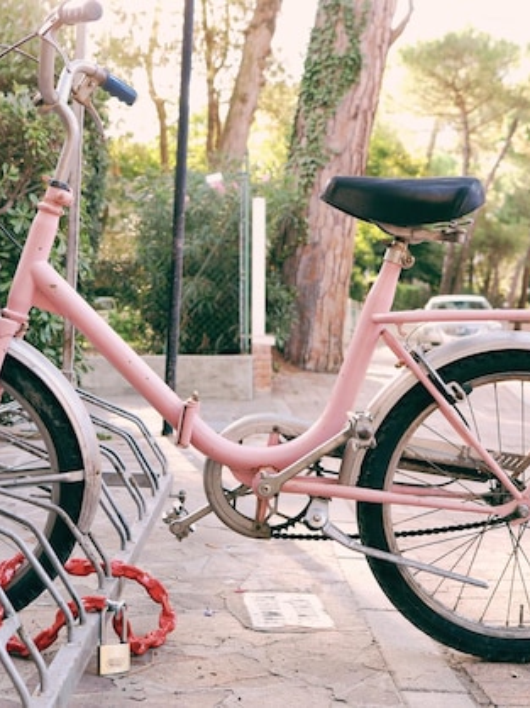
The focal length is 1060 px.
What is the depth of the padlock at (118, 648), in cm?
267.6
